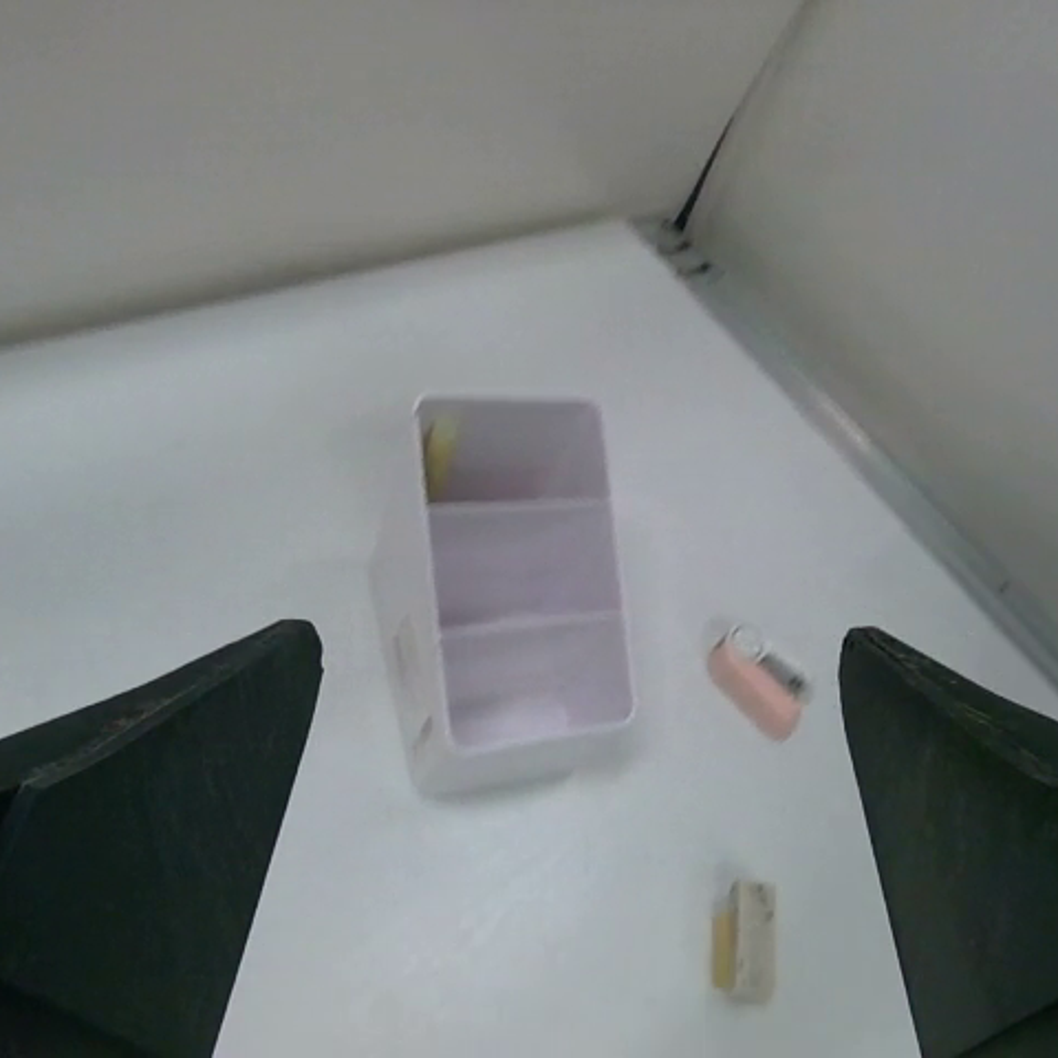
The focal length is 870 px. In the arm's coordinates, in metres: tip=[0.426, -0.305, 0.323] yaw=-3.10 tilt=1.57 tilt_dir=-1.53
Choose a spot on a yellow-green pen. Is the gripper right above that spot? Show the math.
Yellow-green pen: at (441, 448)
Spot straight below the gripper: (326, 993)
Gap right in the image ≈ -0.006 m, ignoring height (the point only appears right of the landing spot because of the viewpoint)
Gap up in the image ≈ 0.209 m
Image right, in the arm's axes = (cos(yaw), sin(yaw)) = (cos(-3.10), sin(-3.10)) = (-0.999, -0.042)
Image up, in the arm's axes = (-sin(yaw), cos(yaw)) = (0.042, -0.999)
Move = gap right × image right + gap up × image up = -0.006 × (-0.999, -0.042) + 0.209 × (0.042, -0.999) = (0.015, -0.209) m
New position = tip + move = (0.426, -0.305) + (0.015, -0.209) = (0.441, -0.514) m
Length of the move = √(0.015² + (-0.209)²) = 0.210 m
Lined up (within 0.02 m)? 0.210 ≥ 0.02, so no
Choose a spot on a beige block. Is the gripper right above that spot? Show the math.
Beige block: at (746, 937)
Spot straight below the gripper: (326, 993)
Gap right in the image ≈ 0.191 m
Gap up in the image ≈ 0.035 m
Image right, in the arm's axes = (cos(yaw), sin(yaw)) = (cos(-3.10), sin(-3.10)) = (-0.999, -0.042)
Image up, in the arm's axes = (-sin(yaw), cos(yaw)) = (0.042, -0.999)
Move = gap right × image right + gap up × image up = 0.191 × (-0.999, -0.042) + 0.035 × (0.042, -0.999) = (-0.189, -0.043) m
New position = tip + move = (0.426, -0.305) + (-0.189, -0.043) = (0.237, -0.348) m
Length of the move = √((-0.189)² + (-0.043)²) = 0.194 m
Lined up (within 0.02 m)? 0.194 ≥ 0.02, so no
